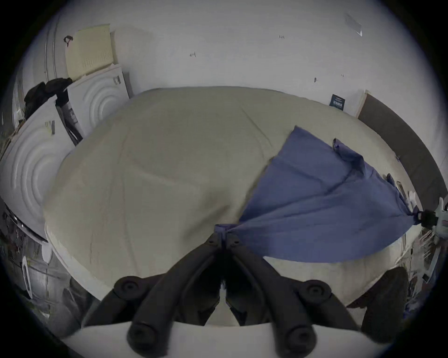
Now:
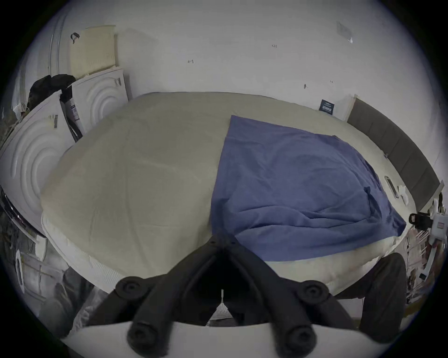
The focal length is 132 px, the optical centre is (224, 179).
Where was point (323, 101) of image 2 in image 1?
[333, 95]
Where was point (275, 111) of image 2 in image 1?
[285, 107]
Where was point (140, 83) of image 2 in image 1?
[141, 80]
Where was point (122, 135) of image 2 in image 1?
[120, 140]
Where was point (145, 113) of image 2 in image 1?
[145, 114]
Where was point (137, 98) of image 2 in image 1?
[138, 96]
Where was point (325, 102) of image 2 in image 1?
[336, 97]
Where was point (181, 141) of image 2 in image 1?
[182, 149]
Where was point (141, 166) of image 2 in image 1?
[138, 181]
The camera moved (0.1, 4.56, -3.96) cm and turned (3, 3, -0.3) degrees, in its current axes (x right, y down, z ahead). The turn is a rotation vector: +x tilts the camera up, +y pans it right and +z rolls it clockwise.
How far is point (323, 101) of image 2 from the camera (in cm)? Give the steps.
Match in image 1: (333, 95)
Lens distortion: too large to triangulate
Depth by eye ~ 88.0 cm
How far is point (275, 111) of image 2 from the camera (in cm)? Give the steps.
Match in image 1: (285, 107)
Lens distortion: too large to triangulate
Depth by eye ~ 61.6 cm
